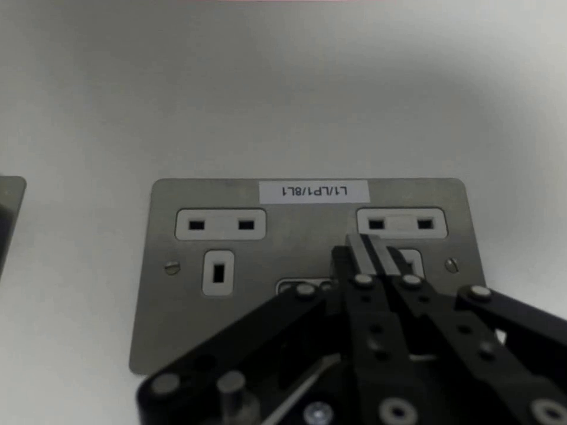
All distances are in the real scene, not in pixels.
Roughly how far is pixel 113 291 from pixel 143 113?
0.091m

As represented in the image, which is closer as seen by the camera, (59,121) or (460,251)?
(460,251)

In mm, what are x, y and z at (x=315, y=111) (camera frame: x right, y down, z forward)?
(16, -52, 207)

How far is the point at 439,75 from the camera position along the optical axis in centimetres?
21.7

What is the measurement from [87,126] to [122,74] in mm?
35

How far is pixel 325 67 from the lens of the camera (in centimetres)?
21.8

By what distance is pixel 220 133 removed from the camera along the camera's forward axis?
0.201 meters

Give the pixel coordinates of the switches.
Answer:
(286, 284)

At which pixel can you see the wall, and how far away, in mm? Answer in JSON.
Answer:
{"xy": [267, 107], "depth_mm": 208}

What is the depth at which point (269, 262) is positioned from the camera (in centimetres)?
17.5

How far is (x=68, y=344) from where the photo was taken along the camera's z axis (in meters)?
0.162

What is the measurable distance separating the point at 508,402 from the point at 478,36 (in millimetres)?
218

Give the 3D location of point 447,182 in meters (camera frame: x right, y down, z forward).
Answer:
(0.078, -0.014, 0.191)

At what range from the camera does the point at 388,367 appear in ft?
0.268

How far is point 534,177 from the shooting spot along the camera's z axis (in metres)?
0.193

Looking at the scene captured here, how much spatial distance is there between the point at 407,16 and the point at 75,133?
193mm

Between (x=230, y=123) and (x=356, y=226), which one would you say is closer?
(x=356, y=226)

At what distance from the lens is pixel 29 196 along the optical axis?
18.7 cm

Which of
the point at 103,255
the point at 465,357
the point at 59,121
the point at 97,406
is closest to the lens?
the point at 465,357
